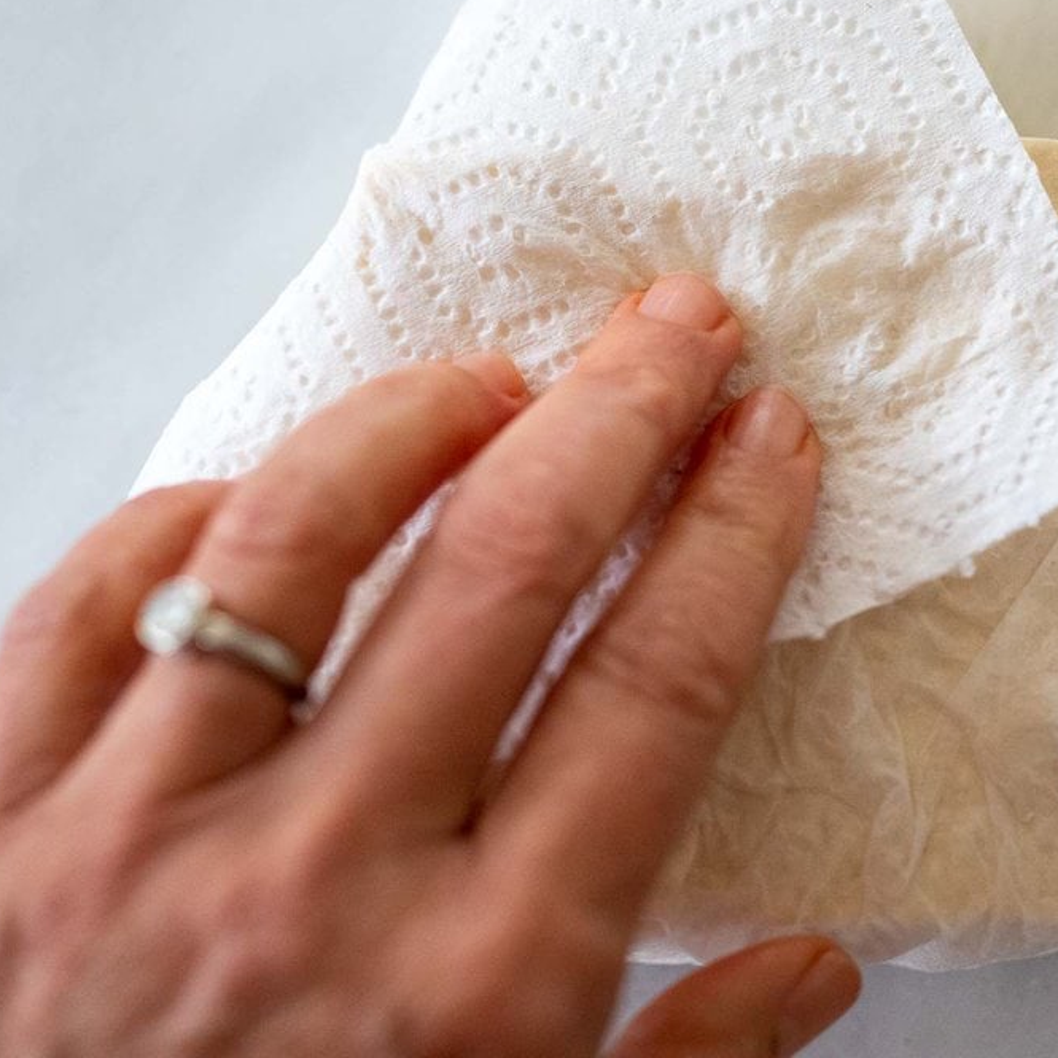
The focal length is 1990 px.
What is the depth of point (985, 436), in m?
0.283
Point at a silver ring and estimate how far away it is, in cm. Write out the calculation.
Pixel: (213, 634)
Edges: (145, 600), (309, 678)
Size in pixels = sqrt((309 - 145)^2 + (678 - 600)^2) = 182 px
Actual size ≈ 2.2 cm
Distance from the camera = focal length * actual size / size in pixels = 1990 * 2.2 / 182 = 24.1 cm
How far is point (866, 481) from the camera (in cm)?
28.7
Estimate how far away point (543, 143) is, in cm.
29.4
